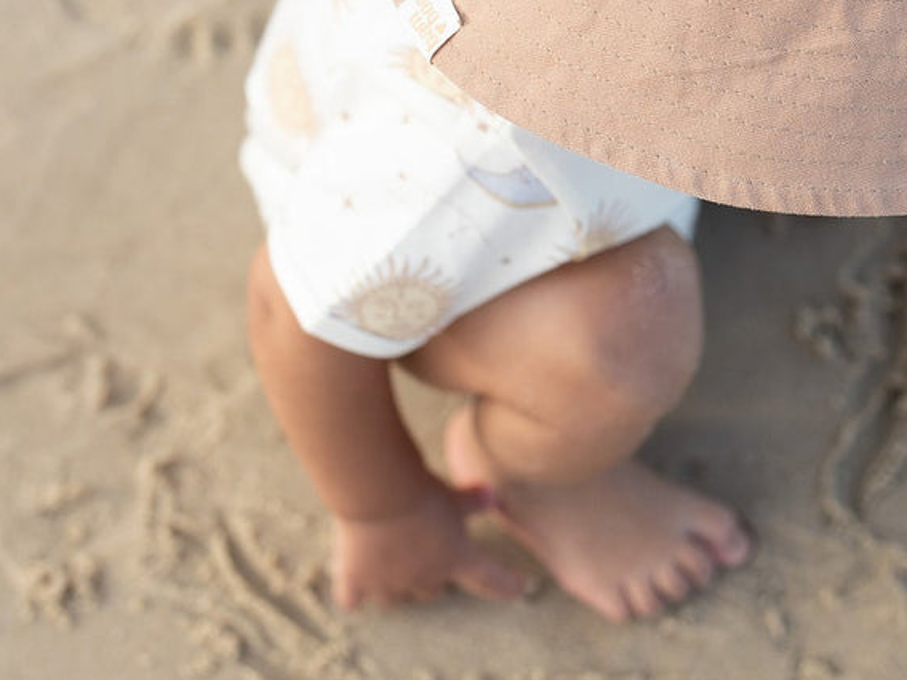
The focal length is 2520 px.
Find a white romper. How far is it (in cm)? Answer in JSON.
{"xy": [407, 162], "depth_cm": 88.6}
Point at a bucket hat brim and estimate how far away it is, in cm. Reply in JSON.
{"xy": [747, 23], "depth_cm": 81.3}
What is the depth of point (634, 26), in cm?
81.7
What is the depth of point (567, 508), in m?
1.089
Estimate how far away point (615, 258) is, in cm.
95.0
